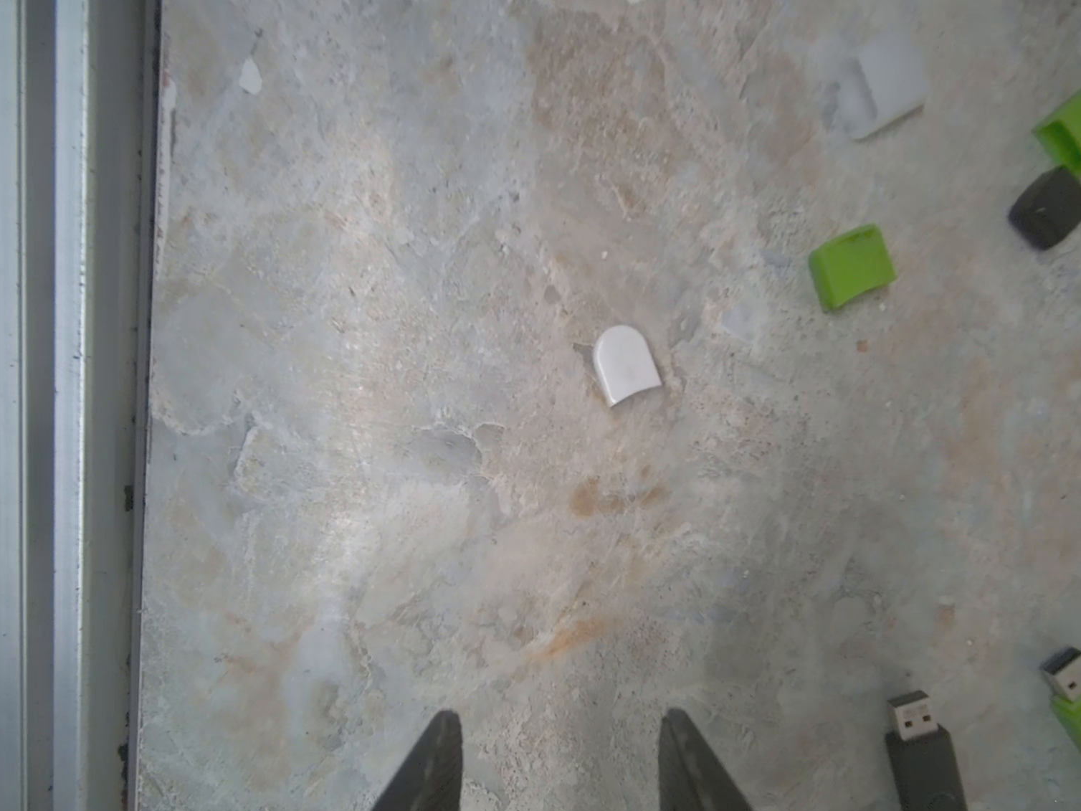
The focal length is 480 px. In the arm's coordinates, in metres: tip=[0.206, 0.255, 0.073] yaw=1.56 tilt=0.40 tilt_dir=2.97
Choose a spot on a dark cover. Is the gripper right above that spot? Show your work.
Dark cover: at (1051, 206)
Where the gripper would land: (547, 608)
Gap right in the picture ~ 0.147 m
Gap up in the picture ~ 0.118 m
Picture right, in the arm's axes = (cos(yaw), sin(yaw)) = (cos(1.56), sin(1.56)) = (0.011, 1.000)
Picture up, in the arm's axes = (-sin(yaw), cos(yaw)) = (-1.000, 0.011)
Move = gap right * picture right + gap up * picture up = 0.147 * (0.011, 1.000) + 0.118 * (-1.000, 0.011) = (-0.116, 0.148) m
Target = tip + move = (0.206, 0.255) + (-0.116, 0.148) = (0.090, 0.403) m
Length of the move = sqrt((-0.116)**2 + 0.148**2) = 0.188 m
Lined up (within 0.02 m)? 0.188 >= 0.02, so no
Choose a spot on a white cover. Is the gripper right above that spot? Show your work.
White cover: at (625, 365)
Where the gripper would land: (547, 608)
Gap right in the picture ~ 0.022 m
Gap up in the picture ~ 0.072 m
Picture right, in the arm's axes = (cos(yaw), sin(yaw)) = (cos(1.56), sin(1.56)) = (0.011, 1.000)
Picture up, in the arm's axes = (-sin(yaw), cos(yaw)) = (-1.000, 0.011)
Move = gap right * picture right + gap up * picture up = 0.022 * (0.011, 1.000) + 0.072 * (-1.000, 0.011) = (-0.072, 0.023) m
Target = tip + move = (0.206, 0.255) + (-0.072, 0.023) = (0.134, 0.278) m
Length of the move = sqrt((-0.072)**2 + 0.023**2) = 0.076 m
Lined up (within 0.02 m)? 0.076 >= 0.02, so no
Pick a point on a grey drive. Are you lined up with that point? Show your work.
Grey drive: at (925, 777)
Where the gripper would land: (547, 608)
Gap right in the picture ~ 0.126 m
Gap up in the picture ~ -0.051 m
Picture right, in the arm's axes = (cos(yaw), sin(yaw)) = (cos(1.56), sin(1.56)) = (0.011, 1.000)
Picture up, in the arm's axes = (-sin(yaw), cos(yaw)) = (-1.000, 0.011)
Move = gap right * picture right + gap up * picture up = 0.126 * (0.011, 1.000) + (-0.051) * (-1.000, 0.011) = (0.052, 0.125) m
Target = tip + move = (0.206, 0.255) + (0.052, 0.125) = (0.258, 0.380) m
Length of the move = sqrt(0.052**2 + 0.125**2) = 0.135 m
Lined up (within 0.02 m)? 0.135 >= 0.02, so no
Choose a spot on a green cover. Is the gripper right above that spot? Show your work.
Green cover: at (851, 267)
Where the gripper would land: (547, 608)
Gap right in the picture ~ 0.089 m
Gap up in the picture ~ 0.100 m
Picture right, in the arm's axes = (cos(yaw), sin(yaw)) = (cos(1.56), sin(1.56)) = (0.011, 1.000)
Picture up, in the arm's axes = (-sin(yaw), cos(yaw)) = (-1.000, 0.011)
Move = gap right * picture right + gap up * picture up = 0.089 * (0.011, 1.000) + 0.100 * (-1.000, 0.011) = (-0.099, 0.090) m
Target = tip + move = (0.206, 0.255) + (-0.099, 0.090) = (0.107, 0.345) m
Length of the move = sqrt((-0.099)**2 + 0.090**2) = 0.134 m
Lined up (within 0.02 m)? 0.134 >= 0.02, so no
